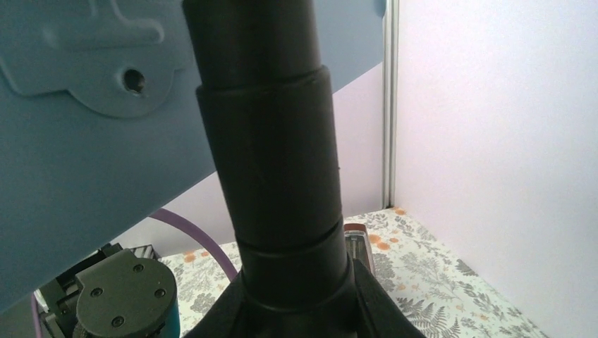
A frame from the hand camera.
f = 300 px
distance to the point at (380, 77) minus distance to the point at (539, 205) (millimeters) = 351
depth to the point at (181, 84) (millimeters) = 80
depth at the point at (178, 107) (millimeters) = 81
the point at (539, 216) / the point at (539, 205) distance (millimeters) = 19
